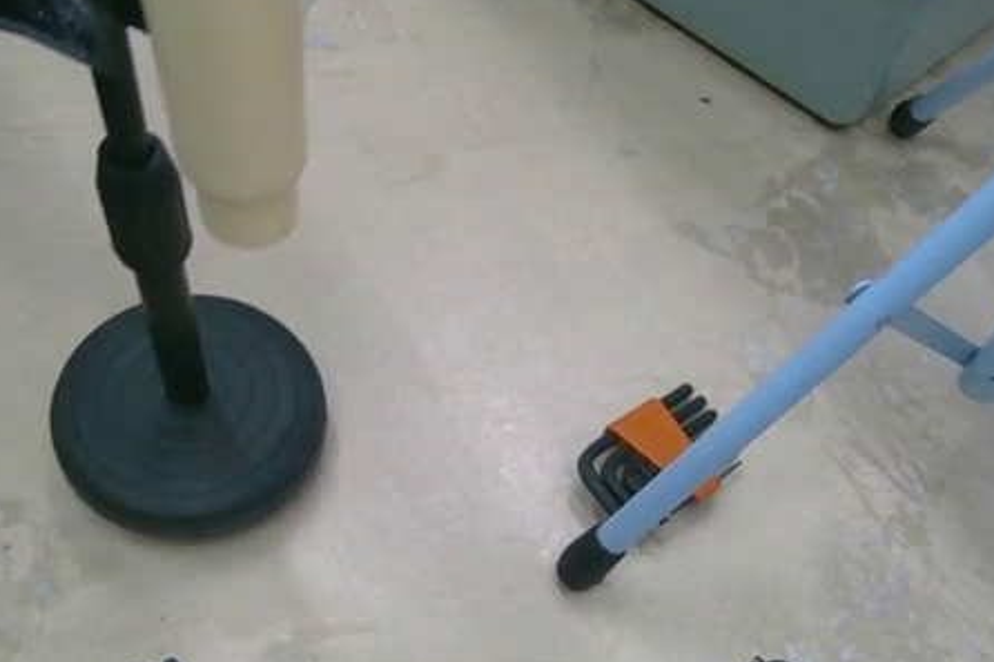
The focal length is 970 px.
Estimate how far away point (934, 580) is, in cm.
40.4
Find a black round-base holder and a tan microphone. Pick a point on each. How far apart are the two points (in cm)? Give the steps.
Black round-base holder: pixel (177, 471), depth: about 37.7 cm
Tan microphone: pixel (257, 94), depth: about 21.6 cm
Difference across the image: about 11.1 cm
Depth difference = 37.7 - 21.6 = 16.1 cm
Straight-line distance = sqrt(difference across the image^2 + depth difference^2) = sqrt(11.1^2 + 16.1^2) = 19.6 cm
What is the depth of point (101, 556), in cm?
38.7
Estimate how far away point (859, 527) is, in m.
0.414
